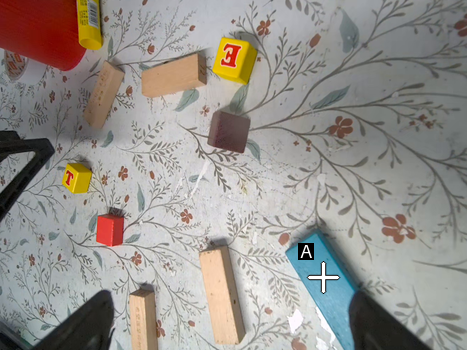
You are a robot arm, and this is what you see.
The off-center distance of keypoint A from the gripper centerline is 6.7 cm right.
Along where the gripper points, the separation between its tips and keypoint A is 5.7 cm.
